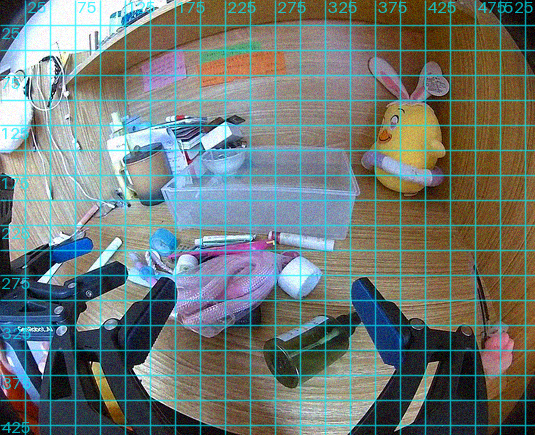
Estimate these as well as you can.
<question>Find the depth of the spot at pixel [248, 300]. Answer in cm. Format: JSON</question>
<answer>{"value_cm": 16.1}</answer>
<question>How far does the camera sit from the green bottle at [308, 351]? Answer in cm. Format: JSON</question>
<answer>{"value_cm": 10.7}</answer>
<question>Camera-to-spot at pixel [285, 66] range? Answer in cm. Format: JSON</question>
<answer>{"value_cm": 34.3}</answer>
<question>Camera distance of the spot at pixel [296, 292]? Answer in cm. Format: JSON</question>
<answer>{"value_cm": 17.7}</answer>
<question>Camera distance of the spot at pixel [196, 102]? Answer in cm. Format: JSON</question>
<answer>{"value_cm": 43.0}</answer>
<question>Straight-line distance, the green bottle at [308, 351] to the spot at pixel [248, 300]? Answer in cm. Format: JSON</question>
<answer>{"value_cm": 6.9}</answer>
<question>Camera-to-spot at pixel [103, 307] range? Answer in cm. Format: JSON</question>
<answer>{"value_cm": 19.5}</answer>
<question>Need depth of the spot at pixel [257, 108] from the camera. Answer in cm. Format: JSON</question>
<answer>{"value_cm": 41.6}</answer>
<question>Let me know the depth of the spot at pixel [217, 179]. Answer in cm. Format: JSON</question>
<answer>{"value_cm": 41.1}</answer>
